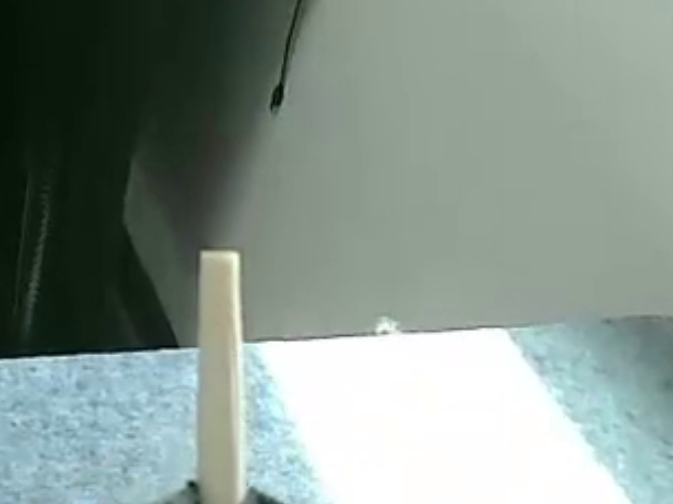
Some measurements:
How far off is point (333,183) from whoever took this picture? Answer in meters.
Point (333,183) sits about 0.977 meters away.
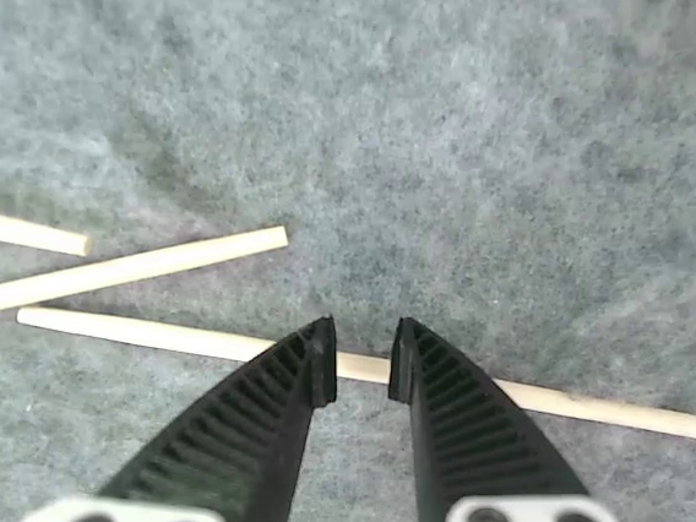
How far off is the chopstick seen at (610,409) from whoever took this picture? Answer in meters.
The chopstick seen at (610,409) sits about 0.136 meters away.
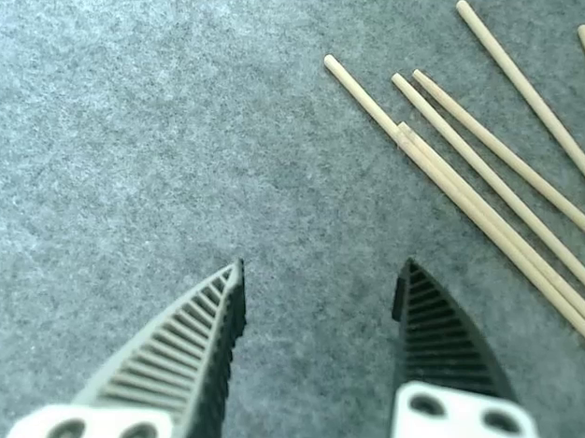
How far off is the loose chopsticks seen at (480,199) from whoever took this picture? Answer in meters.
The loose chopsticks seen at (480,199) sits about 0.197 meters away.
